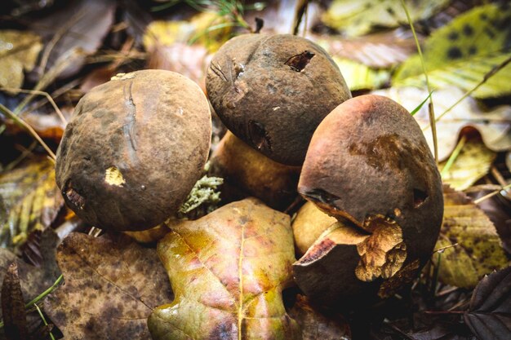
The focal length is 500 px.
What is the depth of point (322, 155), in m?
0.212
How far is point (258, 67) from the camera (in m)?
0.234
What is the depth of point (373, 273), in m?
0.221
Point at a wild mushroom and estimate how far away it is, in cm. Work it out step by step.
Pixel: (369, 201)
Endpoints: (357, 301), (380, 97)
Size in the image = √((380 − 357)² + (301 − 97)²) = 205 px
Actual size ≈ 8.9 cm
Depth = focal length × actual size / size in the image = 500 × 8.9 / 205 = 21.7 cm
